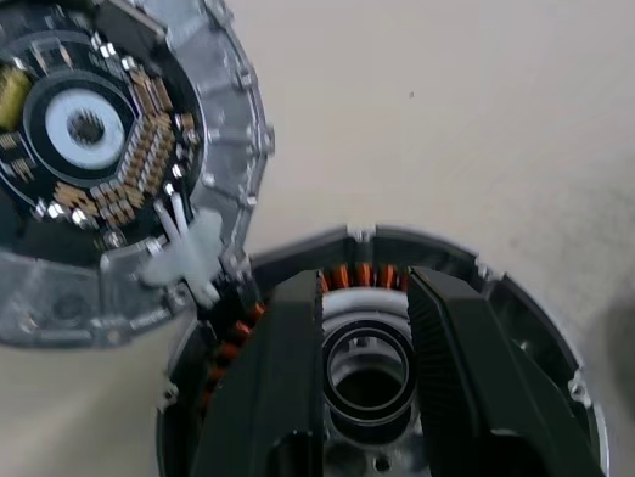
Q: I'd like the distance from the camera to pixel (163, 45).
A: Maybe 4.5 in.
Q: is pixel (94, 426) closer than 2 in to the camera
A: No.
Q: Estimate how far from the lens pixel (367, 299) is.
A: That's 4.7 in.
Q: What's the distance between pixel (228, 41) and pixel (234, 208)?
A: Roughly 1.7 in.
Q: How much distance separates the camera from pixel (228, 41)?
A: That's 4.9 in.
